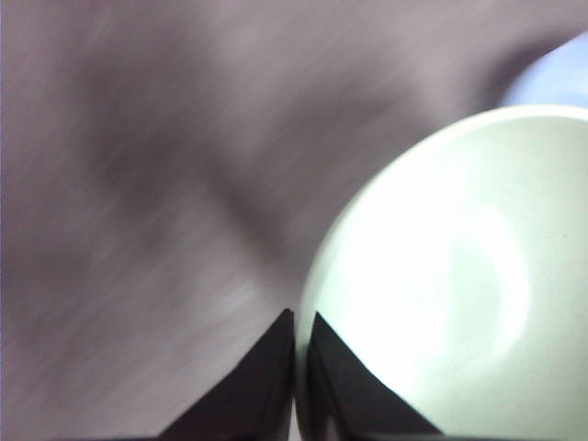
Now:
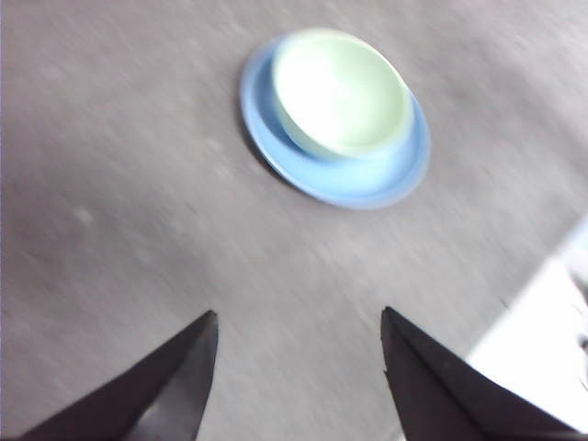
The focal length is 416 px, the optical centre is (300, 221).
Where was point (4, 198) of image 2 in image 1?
[130, 264]
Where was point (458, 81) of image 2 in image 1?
out of view
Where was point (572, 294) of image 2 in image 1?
out of view
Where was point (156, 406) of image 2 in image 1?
on the gripper
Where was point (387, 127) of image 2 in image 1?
out of view
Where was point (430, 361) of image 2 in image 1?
on the gripper
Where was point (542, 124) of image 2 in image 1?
out of view
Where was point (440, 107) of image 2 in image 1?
out of view
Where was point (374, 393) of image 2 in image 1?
out of view
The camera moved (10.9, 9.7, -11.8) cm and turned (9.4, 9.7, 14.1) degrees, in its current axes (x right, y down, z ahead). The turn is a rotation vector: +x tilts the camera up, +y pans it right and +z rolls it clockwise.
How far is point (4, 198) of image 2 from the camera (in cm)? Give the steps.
Match in image 1: (130, 264)
Lens distortion: small
Corrected for the turn = (130, 264) rotated by (-9.4, -9.7, -14.1) degrees = (59, 397)
Parallax in y = 397 − 198 = 199 px
Pixels from centre = 397 − 221 = 176 px
Depth = (focal length × move down − pixels from centre × move ahead) ÷ parallax = (416 × 9.7 − 176 × (-11.8)) ÷ 199 = (4035.2 − (-2076.8)) ÷ 199 = 6112 ÷ 199 = 30.7 cm
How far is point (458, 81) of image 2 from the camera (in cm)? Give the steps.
Match in image 1: out of view, so can't triangulate
Depth ≈ 55.0 cm
